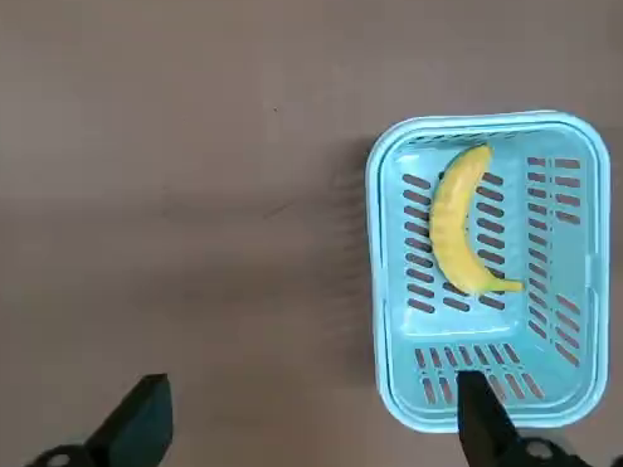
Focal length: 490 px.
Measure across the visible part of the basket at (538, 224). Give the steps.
True size ≈ 19.4 cm
Edge pixels: (373, 277), (608, 265)
Size in pixels = sqrt((608 - 373)^2 + (277 - 265)^2) = 235 px
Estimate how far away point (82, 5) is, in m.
0.52
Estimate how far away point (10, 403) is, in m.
0.58
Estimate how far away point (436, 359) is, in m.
0.54
